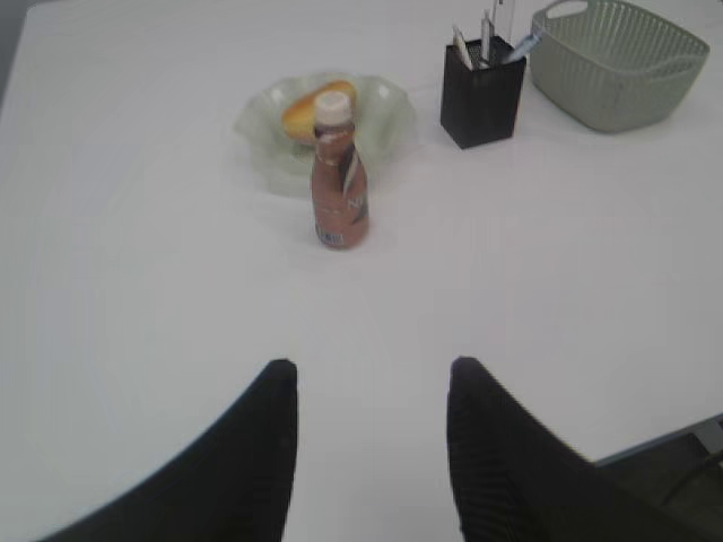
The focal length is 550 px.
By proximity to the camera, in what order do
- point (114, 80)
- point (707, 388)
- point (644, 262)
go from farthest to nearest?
1. point (114, 80)
2. point (644, 262)
3. point (707, 388)

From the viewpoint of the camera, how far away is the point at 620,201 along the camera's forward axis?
24.32 inches

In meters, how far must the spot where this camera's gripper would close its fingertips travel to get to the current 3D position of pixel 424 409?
0.350

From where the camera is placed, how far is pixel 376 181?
2.194 feet

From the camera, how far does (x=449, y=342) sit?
0.498 meters

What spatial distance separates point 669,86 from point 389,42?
442 millimetres

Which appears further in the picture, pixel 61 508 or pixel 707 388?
pixel 707 388

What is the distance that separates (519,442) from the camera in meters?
0.084

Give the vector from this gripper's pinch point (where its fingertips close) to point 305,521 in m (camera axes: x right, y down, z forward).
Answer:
(-0.042, 0.159, 0.277)

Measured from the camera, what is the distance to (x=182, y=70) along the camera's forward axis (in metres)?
0.894

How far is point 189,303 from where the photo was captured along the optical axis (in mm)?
549

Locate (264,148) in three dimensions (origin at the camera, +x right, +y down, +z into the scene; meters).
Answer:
(-0.119, -0.128, 0.685)

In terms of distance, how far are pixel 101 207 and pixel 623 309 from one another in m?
0.579

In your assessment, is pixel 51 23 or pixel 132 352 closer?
pixel 132 352

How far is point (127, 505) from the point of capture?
69mm

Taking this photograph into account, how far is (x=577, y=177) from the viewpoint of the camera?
0.652 m

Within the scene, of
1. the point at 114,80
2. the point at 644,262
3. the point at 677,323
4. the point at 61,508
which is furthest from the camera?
the point at 114,80

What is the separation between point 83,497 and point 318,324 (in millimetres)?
227

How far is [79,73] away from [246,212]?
1.563ft

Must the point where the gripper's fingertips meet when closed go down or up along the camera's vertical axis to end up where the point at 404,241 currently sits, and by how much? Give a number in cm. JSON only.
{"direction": "up", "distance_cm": 4.4}

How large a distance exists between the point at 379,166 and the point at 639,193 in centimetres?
29.7

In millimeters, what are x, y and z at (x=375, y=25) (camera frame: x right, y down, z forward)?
(24, -396, 974)

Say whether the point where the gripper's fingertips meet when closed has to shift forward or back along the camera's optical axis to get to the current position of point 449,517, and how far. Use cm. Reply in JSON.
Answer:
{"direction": "forward", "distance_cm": 27.3}

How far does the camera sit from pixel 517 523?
0.072 metres

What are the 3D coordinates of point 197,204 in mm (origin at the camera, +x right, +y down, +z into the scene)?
(-194, -56, 658)

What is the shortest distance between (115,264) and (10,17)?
83.7 centimetres

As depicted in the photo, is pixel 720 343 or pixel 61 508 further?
pixel 720 343
